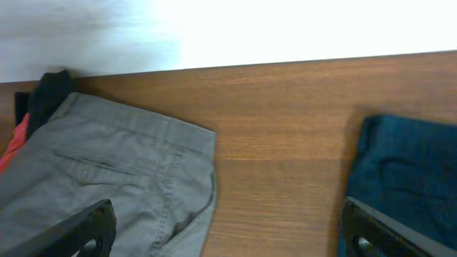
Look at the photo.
**Question:** Is the left half of the image free of the part of the grey garment at column 111, row 150?
**Answer:** no

**Question:** Does moving the grey garment at column 111, row 150 to the image centre require increasing its x-coordinate?
**Answer:** yes

**Question:** Which side should I shove the navy cloth at column 402, row 182 from, left or right, so it slides out of the frame across the more distant side edge?
**Answer:** right

